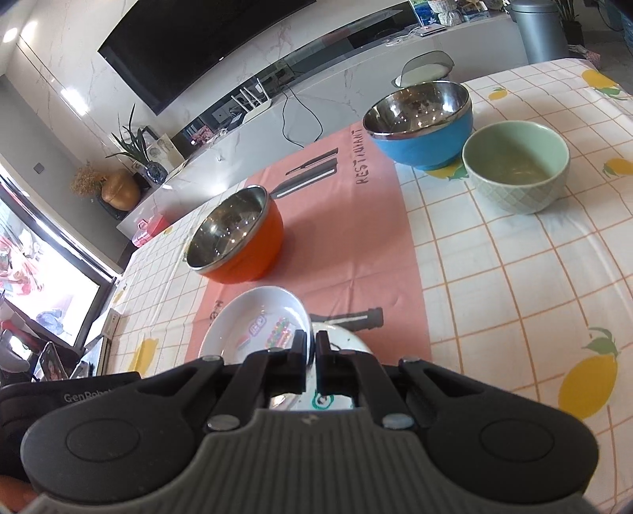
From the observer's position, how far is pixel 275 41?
1282 mm

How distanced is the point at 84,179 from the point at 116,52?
1.105 metres

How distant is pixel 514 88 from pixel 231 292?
512 mm

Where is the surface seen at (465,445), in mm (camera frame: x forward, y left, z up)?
(44, -30, -35)

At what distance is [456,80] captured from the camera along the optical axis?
1.111 m

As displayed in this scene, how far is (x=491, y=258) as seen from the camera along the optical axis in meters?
0.206

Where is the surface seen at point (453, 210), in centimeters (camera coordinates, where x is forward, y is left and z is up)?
(25.6, -13.4, 5.3)

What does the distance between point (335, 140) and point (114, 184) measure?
2.161m

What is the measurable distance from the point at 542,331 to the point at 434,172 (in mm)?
209

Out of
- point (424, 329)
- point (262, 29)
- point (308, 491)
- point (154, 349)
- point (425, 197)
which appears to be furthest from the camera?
point (262, 29)

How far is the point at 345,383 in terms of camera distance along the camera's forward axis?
0.089m

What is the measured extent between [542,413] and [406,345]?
163mm

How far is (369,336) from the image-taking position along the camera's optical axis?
0.750 ft

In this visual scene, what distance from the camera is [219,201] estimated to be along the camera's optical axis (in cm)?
59.5

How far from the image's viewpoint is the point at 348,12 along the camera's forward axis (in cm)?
111.7

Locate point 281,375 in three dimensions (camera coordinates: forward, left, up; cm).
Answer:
(9.1, 1.0, -3.5)

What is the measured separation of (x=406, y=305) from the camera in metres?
0.227

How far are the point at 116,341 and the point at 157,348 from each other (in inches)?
8.43

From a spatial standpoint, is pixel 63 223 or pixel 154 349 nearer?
pixel 154 349

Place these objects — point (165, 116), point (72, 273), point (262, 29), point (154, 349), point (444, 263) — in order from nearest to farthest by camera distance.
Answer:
point (444, 263), point (154, 349), point (262, 29), point (165, 116), point (72, 273)

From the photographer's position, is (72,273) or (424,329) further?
(72,273)

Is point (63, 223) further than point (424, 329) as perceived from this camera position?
Yes

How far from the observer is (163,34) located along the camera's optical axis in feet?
3.683
